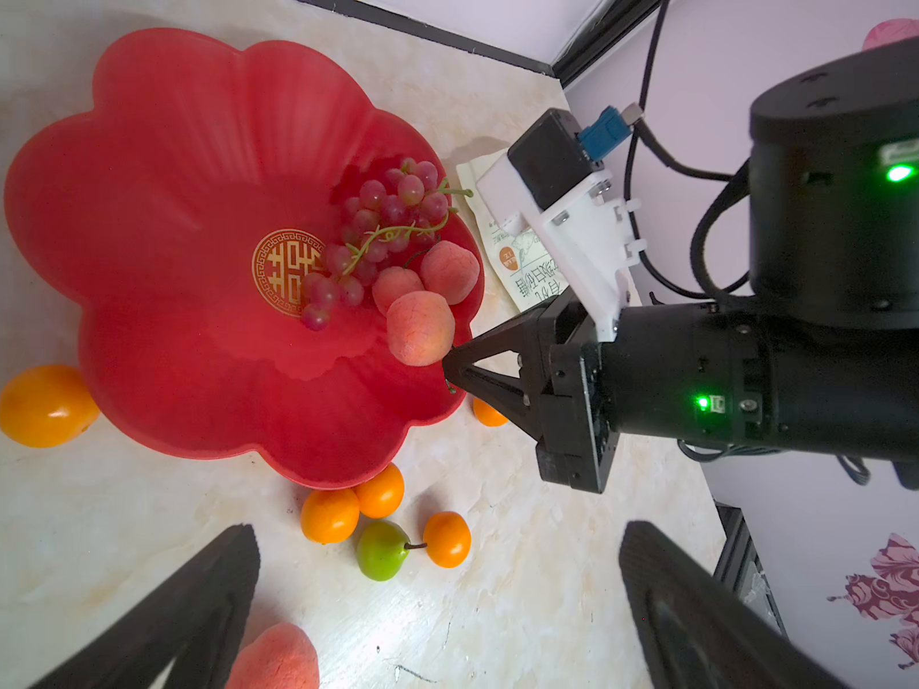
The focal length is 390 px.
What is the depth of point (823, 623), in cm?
58.2
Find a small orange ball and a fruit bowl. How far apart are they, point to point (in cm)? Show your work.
Small orange ball: at (49, 410), depth ≈ 15.7 cm
Fruit bowl: at (175, 197), depth ≈ 22.0 cm
Offset across the image ≈ 10.2 cm
Depth offset = 22.0 - 15.7 = 6.3 cm
Total distance = √(offset across the image² + depth offset²) = √(10.2² + 6.3²) = 12.0 cm
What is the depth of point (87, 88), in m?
0.216
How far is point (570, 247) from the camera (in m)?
0.171
